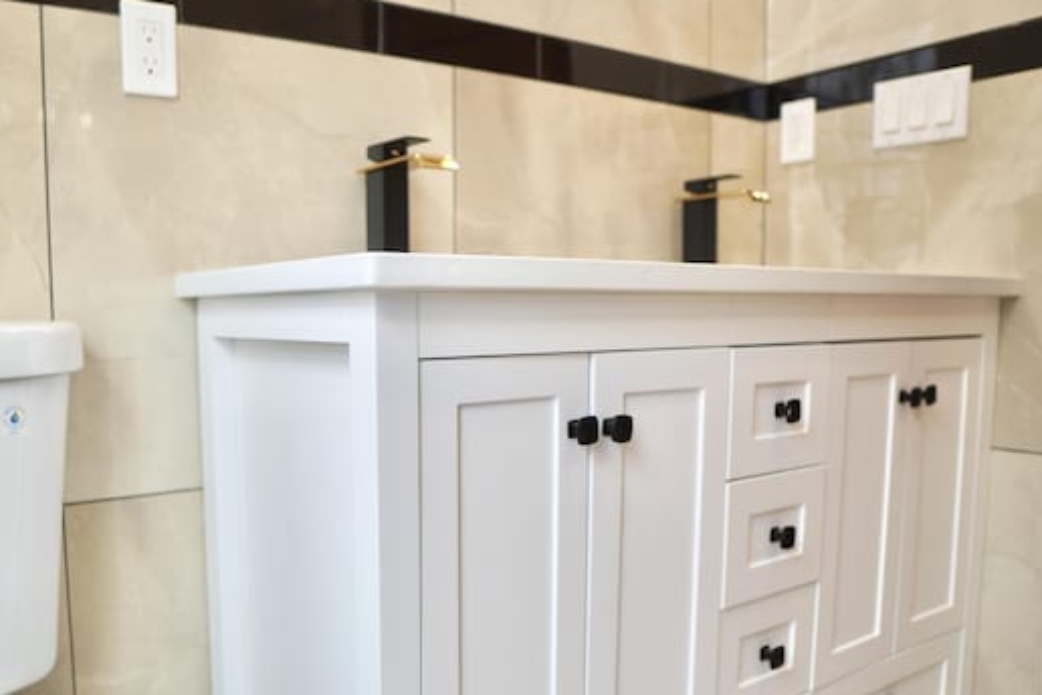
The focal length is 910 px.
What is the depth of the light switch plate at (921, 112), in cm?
154.1
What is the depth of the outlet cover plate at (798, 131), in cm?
173.7
